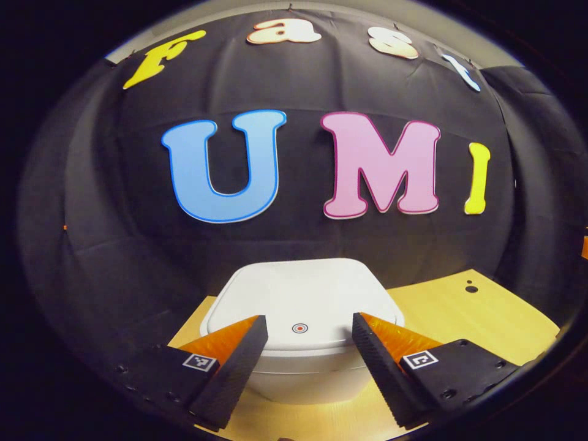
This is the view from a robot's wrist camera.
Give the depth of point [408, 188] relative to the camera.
18.0in
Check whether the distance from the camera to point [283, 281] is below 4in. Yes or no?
No
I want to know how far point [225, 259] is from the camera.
21.4in
